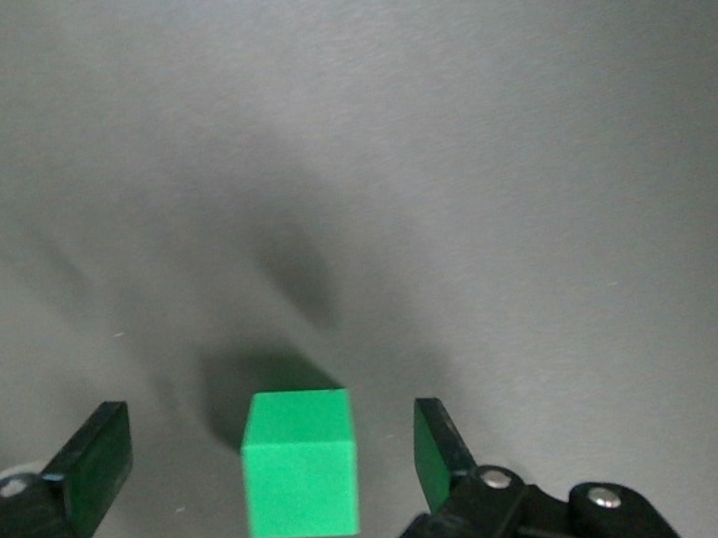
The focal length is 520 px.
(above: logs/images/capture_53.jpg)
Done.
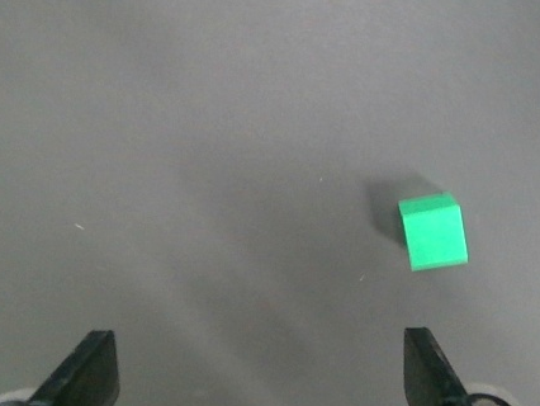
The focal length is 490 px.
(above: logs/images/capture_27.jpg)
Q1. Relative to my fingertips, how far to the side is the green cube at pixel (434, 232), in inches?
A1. 4 right

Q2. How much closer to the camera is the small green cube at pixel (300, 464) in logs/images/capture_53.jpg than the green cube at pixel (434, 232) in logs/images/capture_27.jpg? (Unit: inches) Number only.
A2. 6

